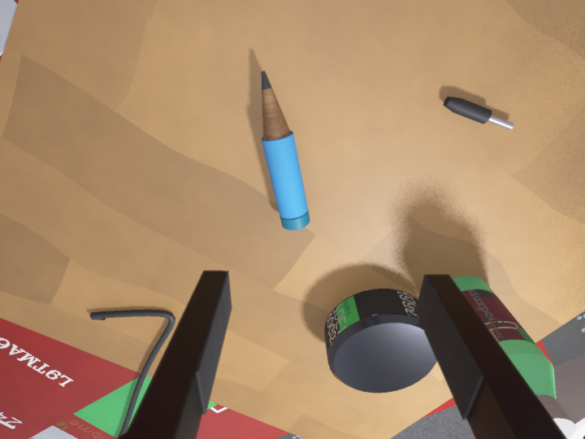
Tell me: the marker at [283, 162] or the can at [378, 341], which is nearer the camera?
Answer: That would be the marker.
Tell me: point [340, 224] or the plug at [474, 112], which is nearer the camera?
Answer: That would be the plug at [474, 112].
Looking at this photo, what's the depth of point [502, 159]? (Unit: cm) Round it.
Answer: About 21 centimetres from the camera.
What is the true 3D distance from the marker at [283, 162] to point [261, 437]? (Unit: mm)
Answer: Roughly 315 millimetres in a straight line.
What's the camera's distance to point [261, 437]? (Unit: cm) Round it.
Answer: Estimated at 36 centimetres.
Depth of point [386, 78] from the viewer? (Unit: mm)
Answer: Approximately 187 millimetres.
